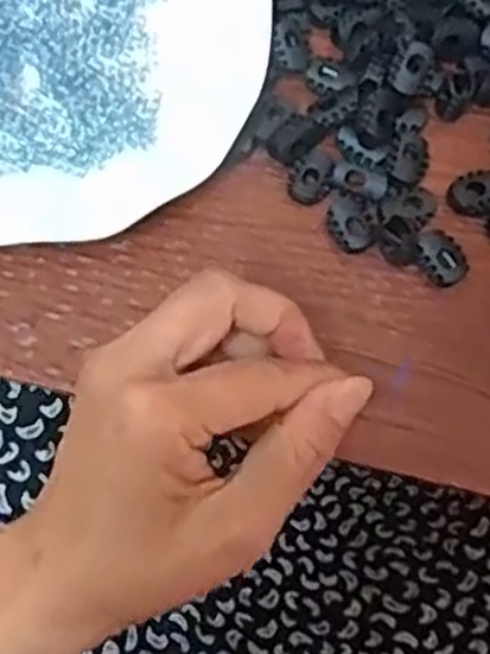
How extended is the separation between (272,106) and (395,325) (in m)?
0.103

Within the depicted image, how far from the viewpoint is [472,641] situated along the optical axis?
494 mm

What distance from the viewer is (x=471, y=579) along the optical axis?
0.524 metres

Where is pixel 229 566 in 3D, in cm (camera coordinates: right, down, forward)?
(-0.6, 7.3, 28.5)

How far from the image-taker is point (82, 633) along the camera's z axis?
286 millimetres

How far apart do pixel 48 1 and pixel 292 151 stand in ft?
0.416

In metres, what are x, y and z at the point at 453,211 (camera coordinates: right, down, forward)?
(0.084, -0.048, 0.363)

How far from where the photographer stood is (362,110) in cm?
34.9

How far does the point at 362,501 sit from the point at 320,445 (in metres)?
0.302

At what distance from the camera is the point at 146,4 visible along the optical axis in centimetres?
36.6

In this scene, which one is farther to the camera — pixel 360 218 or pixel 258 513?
pixel 360 218

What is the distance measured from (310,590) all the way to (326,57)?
0.998ft

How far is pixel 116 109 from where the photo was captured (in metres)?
0.352

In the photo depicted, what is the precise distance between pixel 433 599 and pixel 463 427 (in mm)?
197

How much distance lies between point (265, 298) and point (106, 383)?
0.061 meters

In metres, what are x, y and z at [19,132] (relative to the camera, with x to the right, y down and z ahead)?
(-0.094, -0.081, 0.349)

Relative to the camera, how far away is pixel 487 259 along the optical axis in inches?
14.12

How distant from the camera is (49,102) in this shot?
35.1 cm

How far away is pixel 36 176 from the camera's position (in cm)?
34.7
